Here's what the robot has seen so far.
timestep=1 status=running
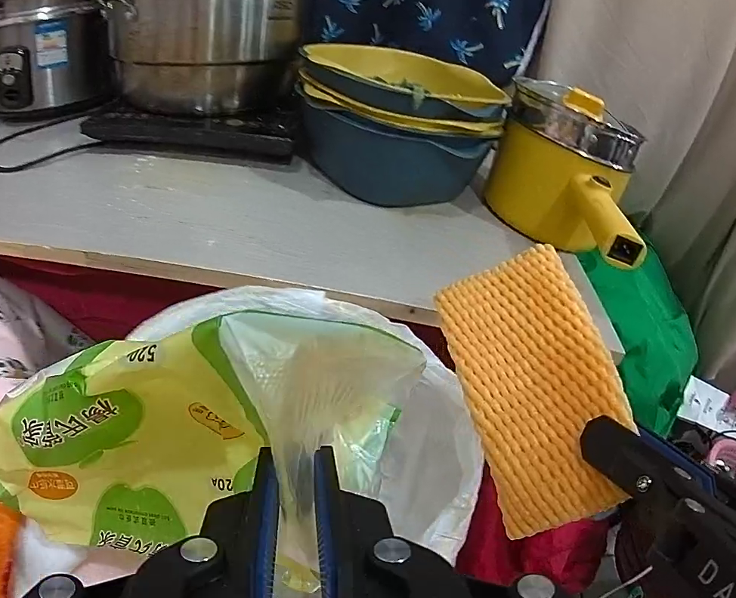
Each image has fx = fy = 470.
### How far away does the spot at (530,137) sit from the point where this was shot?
18.3 inches

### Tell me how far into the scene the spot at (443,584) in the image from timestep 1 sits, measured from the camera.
2.6 inches

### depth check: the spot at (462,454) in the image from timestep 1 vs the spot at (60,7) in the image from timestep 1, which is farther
the spot at (60,7) in the image from timestep 1

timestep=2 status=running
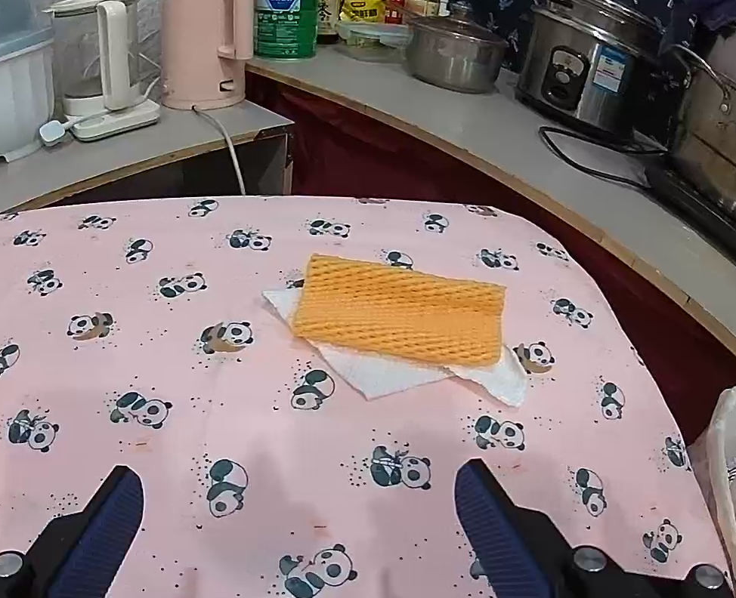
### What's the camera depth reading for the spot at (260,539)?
7.9 inches

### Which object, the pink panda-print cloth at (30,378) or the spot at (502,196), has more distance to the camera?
the spot at (502,196)

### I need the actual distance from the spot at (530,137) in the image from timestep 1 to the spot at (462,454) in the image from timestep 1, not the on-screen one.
13.8 inches

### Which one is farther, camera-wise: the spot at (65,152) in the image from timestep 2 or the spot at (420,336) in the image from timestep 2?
the spot at (65,152) in the image from timestep 2

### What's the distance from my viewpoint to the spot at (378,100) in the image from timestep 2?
25.0 inches

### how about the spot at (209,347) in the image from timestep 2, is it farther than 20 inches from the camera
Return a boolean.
false

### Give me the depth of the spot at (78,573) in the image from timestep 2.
2.5 inches

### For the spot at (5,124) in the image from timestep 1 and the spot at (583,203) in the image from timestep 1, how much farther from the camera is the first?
5.9 inches

